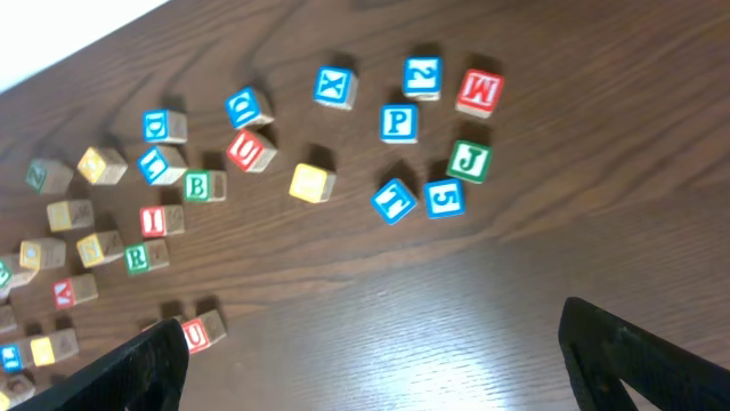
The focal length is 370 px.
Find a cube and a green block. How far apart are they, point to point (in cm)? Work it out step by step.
Cube: at (441, 192), depth ≈ 31.4 cm
Green block: at (470, 161), depth ≈ 30.8 cm
Offset across the image ≈ 3.4 cm
Depth offset = 31.4 - 30.8 = 0.6 cm
Distance = √(offset across the image² + depth offset²) = √(3.4² + 0.6²) = 3.5 cm
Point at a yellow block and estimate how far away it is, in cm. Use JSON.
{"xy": [41, 348], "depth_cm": 43.3}
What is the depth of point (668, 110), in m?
0.30
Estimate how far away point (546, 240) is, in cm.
32.4
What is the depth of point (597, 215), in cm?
31.4
